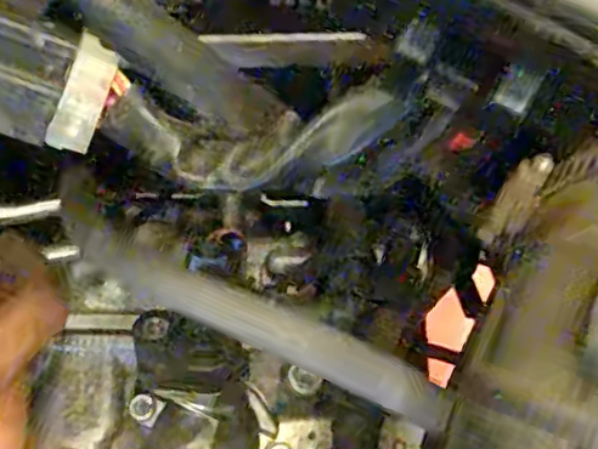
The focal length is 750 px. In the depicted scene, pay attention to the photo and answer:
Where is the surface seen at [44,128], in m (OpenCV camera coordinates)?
(-0.053, -0.020, 0.154)

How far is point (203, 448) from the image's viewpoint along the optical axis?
261mm

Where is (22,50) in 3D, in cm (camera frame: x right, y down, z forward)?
(-5.5, -3.5, 14.6)

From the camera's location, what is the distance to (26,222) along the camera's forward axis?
27.5 centimetres

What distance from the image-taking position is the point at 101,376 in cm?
29.6

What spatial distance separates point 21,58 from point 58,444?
0.191 meters

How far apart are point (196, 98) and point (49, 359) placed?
0.176m

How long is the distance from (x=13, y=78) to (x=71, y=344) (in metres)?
0.170

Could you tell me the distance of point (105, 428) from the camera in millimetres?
295

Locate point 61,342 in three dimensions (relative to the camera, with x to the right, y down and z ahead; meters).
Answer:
(-0.094, 0.047, 0.296)

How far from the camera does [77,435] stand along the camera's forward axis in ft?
0.961

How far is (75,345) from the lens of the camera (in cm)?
29.6

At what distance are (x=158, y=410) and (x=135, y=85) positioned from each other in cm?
16.7

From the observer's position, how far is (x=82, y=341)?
0.972 feet

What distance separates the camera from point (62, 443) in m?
0.292

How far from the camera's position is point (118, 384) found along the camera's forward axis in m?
0.296
